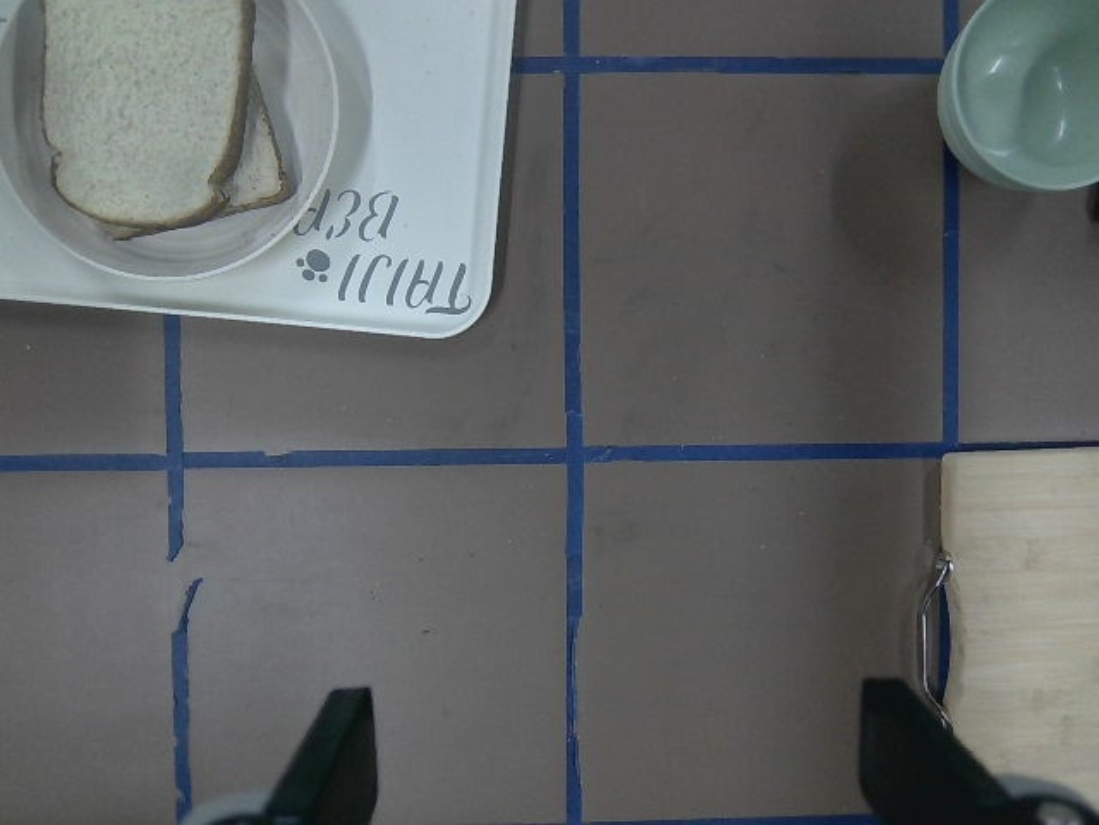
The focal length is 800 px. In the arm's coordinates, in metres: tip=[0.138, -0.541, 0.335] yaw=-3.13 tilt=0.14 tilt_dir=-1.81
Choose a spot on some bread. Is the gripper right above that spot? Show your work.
Bread: at (146, 76)
Going straight down, the gripper lands at: (556, 518)
Offset right in the picture ≈ -0.219 m
Offset up in the picture ≈ 0.250 m
Picture right, in the arm's axes = (cos(yaw), sin(yaw)) = (cos(-3.13), sin(-3.13)) = (-1.000, -0.012)
Picture up, in the arm's axes = (-sin(yaw), cos(yaw)) = (0.012, -1.000)
Move = offset right · picture right + offset up · picture up = -0.219 · (-1.000, -0.012) + 0.250 · (0.012, -1.000) = (0.222, -0.247) m
Goal = tip + move = (0.138, -0.541) + (0.222, -0.247) = (0.360, -0.788) m
Length of the move = √(0.222² + (-0.247)²) = 0.332 m
Lined up (within 0.02 m)? 0.332 ≥ 0.02, so no
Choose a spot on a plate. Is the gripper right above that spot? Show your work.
Plate: at (292, 59)
Going straight down, the gripper lands at: (556, 518)
Offset right in the picture ≈ -0.154 m
Offset up in the picture ≈ 0.279 m
Picture right, in the arm's axes = (cos(yaw), sin(yaw)) = (cos(-3.13), sin(-3.13)) = (-1.000, -0.012)
Picture up, in the arm's axes = (-sin(yaw), cos(yaw)) = (0.012, -1.000)
Move = offset right · picture right + offset up · picture up = -0.154 · (-1.000, -0.012) + 0.279 · (0.012, -1.000) = (0.157, -0.277) m
Goal = tip + move = (0.138, -0.541) + (0.157, -0.277) = (0.295, -0.818) m
Length of the move = √(0.157² + (-0.277)²) = 0.318 m
Lined up (within 0.02 m)? 0.318 ≥ 0.02, so no
